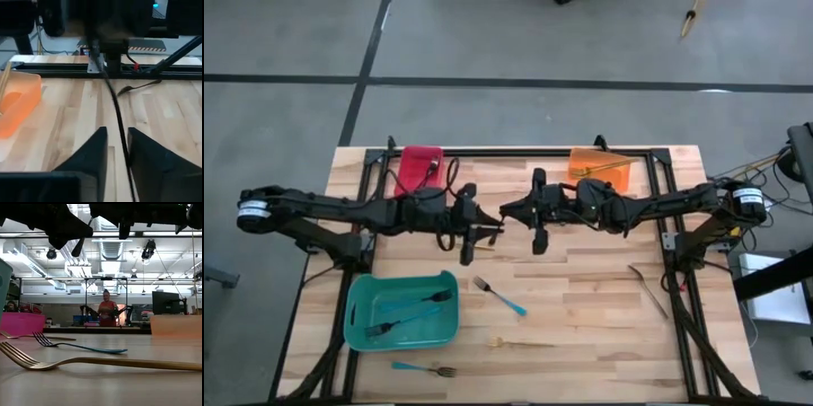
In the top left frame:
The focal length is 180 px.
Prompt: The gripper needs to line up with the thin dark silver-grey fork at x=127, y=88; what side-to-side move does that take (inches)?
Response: right 2.6 in

